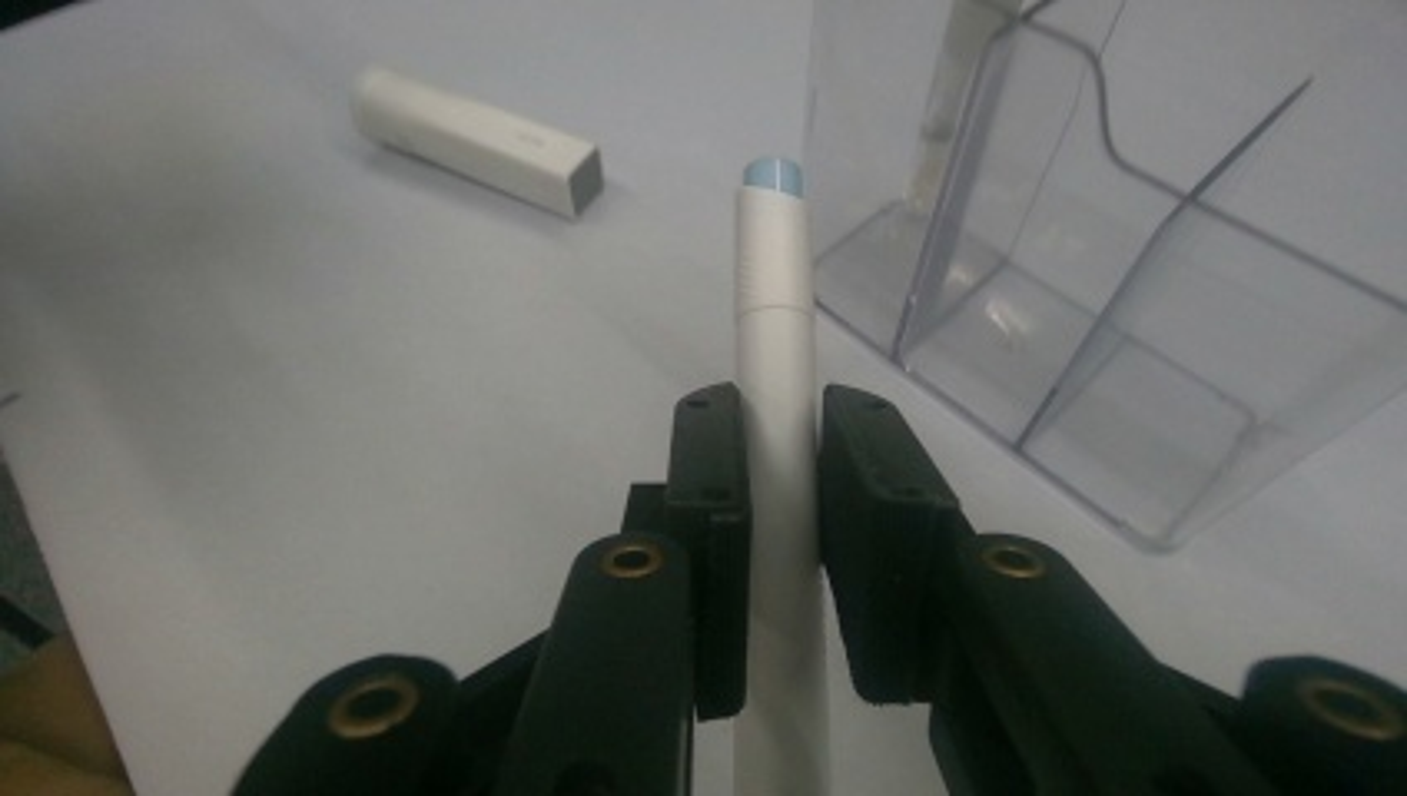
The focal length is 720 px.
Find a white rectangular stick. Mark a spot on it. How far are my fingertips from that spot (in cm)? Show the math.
Where the fingertips would meet: at (760, 453), depth ≈ 11.2 cm
White rectangular stick: at (479, 137), depth ≈ 23.2 cm
Forward = object depth − fingertip depth = 23.2 − 11.2 = 12.0 cm
Right of the fingertips ≈ -8.1 cm
Down from the fingertips ≈ -9.3 cm
Straight-line distance = √(forward² + right² + down²) = √(12.0² + (-8.1)² + (-9.3)²) = 17.2 cm
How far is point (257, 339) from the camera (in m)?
0.214
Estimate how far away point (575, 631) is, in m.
0.056
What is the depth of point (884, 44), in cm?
14.1
